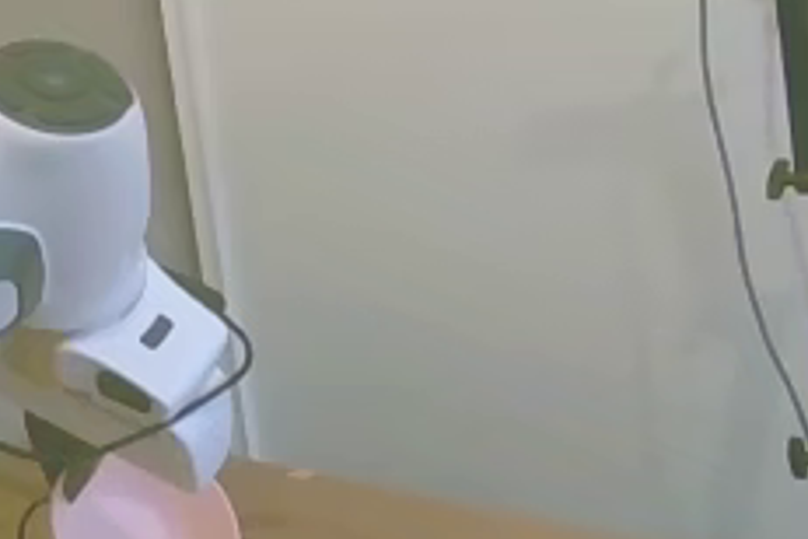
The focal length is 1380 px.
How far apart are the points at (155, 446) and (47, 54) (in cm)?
23.6
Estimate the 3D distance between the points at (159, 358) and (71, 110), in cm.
15.8
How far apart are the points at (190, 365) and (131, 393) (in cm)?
3.4
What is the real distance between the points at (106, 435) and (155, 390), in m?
0.09
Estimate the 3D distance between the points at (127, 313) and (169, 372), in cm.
3.7
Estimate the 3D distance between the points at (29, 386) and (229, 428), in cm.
11.6
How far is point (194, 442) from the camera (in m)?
0.73
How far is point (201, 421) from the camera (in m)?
0.73
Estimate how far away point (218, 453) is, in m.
0.76
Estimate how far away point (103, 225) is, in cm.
63.7
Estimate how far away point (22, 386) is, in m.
0.78
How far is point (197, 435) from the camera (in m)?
0.73
